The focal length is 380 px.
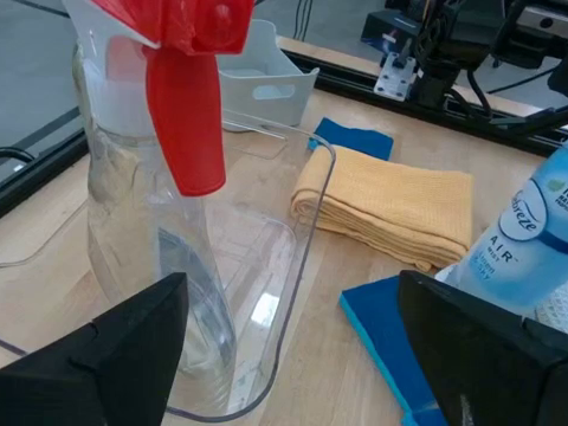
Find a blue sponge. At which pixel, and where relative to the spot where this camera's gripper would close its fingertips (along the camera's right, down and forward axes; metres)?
[382, 326], offset (0.080, 0.074, 0.214)

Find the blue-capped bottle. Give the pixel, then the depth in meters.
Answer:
(542,241), 0.252 meters

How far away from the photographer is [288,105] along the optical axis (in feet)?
1.695

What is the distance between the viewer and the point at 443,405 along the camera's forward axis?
89mm

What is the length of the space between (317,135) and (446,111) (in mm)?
236

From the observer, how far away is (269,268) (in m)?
0.364

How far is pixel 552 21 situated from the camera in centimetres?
25.1

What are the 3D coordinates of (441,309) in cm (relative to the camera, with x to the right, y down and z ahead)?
(3.5, 2.1, 8.8)

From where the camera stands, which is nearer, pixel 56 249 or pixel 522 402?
pixel 522 402

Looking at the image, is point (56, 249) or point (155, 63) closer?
point (155, 63)

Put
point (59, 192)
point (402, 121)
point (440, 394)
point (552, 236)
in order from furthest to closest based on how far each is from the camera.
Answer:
point (402, 121) > point (59, 192) > point (552, 236) > point (440, 394)

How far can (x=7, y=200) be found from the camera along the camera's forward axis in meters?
0.355

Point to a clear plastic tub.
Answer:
(294, 253)

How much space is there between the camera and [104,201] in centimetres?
14.1

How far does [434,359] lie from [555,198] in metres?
0.200

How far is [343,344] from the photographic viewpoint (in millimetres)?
320

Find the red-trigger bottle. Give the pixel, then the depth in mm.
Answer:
[152, 201], 135 mm

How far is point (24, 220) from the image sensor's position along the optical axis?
35.4 cm

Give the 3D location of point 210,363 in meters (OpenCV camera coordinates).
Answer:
(-0.035, 0.072, 0.179)

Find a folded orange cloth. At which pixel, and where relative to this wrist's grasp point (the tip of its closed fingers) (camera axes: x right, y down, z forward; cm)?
(388,206), offset (10.6, -2.7, 29.9)

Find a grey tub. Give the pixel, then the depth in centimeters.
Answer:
[270, 83], 48.2 centimeters

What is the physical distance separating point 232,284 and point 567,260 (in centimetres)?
24.5

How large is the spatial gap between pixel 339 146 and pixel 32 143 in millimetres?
1762
